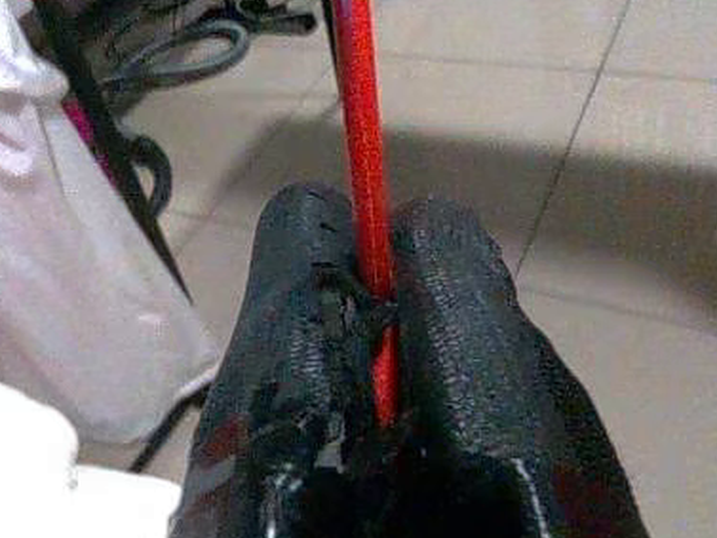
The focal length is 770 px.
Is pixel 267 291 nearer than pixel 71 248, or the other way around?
pixel 267 291

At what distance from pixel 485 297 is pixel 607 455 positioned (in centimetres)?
1.7

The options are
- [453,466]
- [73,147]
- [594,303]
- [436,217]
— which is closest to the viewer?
[453,466]

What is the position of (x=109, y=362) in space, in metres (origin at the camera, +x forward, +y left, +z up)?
(0.881, 0.281, -0.104)

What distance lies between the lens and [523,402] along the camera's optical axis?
62mm

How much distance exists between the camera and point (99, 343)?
0.851 metres

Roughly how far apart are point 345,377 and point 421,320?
0.010 metres

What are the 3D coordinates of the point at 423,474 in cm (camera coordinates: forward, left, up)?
(6.3, -0.5, -1.6)

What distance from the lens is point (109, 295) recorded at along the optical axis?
81.7cm

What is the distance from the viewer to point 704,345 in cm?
96.5

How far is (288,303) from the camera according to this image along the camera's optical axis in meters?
0.069

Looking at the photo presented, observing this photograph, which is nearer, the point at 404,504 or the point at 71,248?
the point at 404,504

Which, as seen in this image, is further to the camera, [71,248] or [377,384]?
[71,248]

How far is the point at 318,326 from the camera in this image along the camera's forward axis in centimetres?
6.7

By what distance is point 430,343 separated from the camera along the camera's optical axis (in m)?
0.067

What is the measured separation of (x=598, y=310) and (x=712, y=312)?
13.4 cm

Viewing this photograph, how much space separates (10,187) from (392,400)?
26.93 inches

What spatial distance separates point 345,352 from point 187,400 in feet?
3.326

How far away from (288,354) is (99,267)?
765 millimetres

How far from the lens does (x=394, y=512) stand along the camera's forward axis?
0.066 metres

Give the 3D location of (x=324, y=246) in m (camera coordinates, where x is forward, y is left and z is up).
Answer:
(0.079, 0.003, 0.002)

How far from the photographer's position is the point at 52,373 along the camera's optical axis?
84.6 centimetres

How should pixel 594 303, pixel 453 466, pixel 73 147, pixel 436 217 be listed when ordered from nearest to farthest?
pixel 453 466
pixel 436 217
pixel 73 147
pixel 594 303
